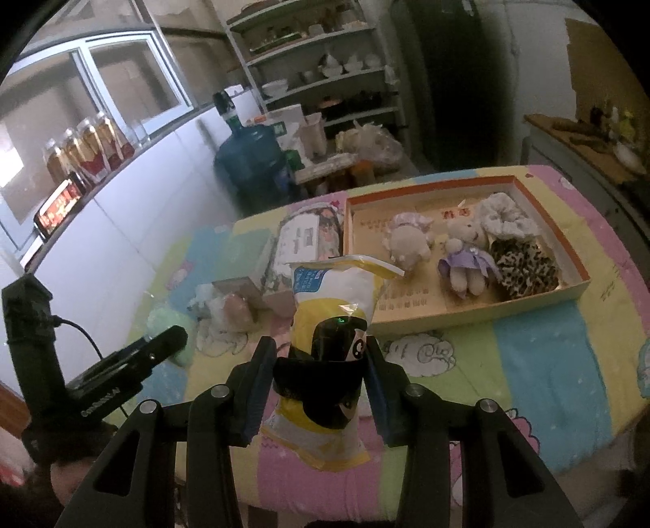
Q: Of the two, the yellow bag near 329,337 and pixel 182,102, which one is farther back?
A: pixel 182,102
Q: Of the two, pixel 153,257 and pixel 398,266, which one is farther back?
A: pixel 153,257
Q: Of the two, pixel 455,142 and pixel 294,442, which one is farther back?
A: pixel 455,142
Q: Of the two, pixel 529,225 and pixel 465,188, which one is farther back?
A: pixel 465,188
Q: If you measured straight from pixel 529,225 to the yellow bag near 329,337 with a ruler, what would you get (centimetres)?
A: 28.8cm
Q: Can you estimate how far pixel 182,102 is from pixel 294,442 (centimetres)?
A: 131.9cm
